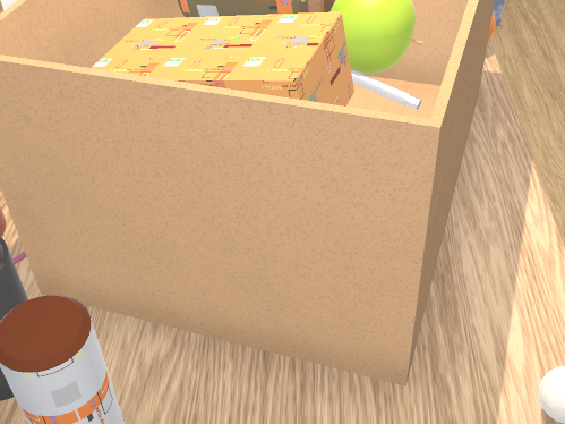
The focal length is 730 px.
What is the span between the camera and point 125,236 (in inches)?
19.86

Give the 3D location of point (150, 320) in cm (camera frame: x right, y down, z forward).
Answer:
(-10.3, 8.4, 56.2)

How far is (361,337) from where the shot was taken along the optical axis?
492 mm

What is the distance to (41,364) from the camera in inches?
14.66

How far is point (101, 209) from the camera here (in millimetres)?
494

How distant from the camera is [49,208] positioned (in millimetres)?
511

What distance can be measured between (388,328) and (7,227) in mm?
369

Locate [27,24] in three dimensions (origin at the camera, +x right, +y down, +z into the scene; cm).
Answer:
(-17.7, -13.0, 50.1)

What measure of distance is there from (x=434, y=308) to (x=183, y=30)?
0.938 ft

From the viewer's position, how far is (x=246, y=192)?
0.439m

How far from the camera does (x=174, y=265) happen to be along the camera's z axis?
508mm

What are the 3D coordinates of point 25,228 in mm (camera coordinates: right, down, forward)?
(-191, 12, 537)

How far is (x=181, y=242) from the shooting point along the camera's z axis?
1.603 ft

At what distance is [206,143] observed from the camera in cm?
42.3

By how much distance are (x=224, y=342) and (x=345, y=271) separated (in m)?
0.137
